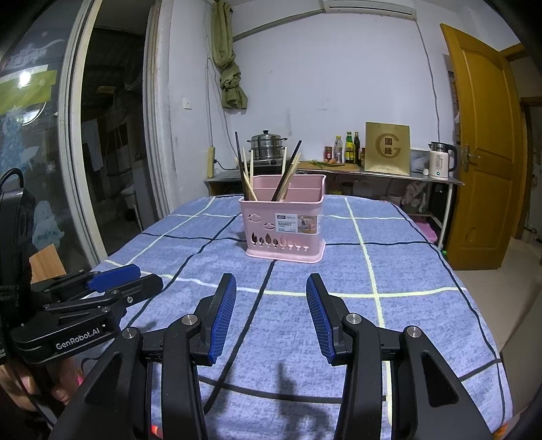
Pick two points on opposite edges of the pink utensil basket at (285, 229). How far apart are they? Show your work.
Actual size ~ 14.0 cm
Edges: (243, 218), (321, 218)
Apparent size = 321 - 243 = 78 px
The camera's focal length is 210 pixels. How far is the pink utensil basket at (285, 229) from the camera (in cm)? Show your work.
Distance = focal length * actual size / apparent size = 210 * 14.0 / 78 = 37.7 cm
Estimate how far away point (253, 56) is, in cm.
142.4
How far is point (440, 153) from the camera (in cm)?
90.0
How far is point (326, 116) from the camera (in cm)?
148.9
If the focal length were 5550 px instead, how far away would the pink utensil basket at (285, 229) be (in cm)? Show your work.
Distance = focal length * actual size / apparent size = 5550 * 14.0 / 78 = 996.2 cm
